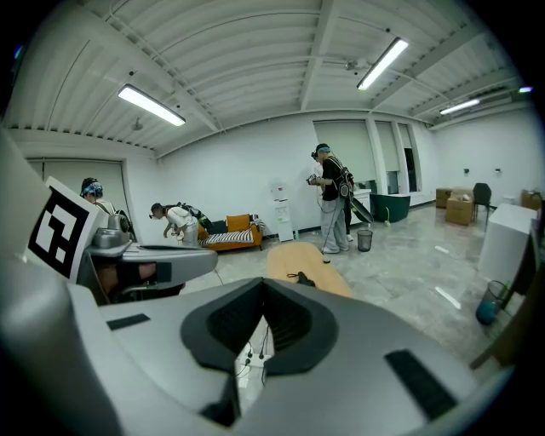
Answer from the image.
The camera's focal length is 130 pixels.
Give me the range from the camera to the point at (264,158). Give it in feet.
8.6 ft

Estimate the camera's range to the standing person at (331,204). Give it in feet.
5.2 ft

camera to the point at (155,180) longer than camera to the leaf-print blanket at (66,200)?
I don't see any leaf-print blanket in this image.

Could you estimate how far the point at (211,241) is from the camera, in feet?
8.2 ft

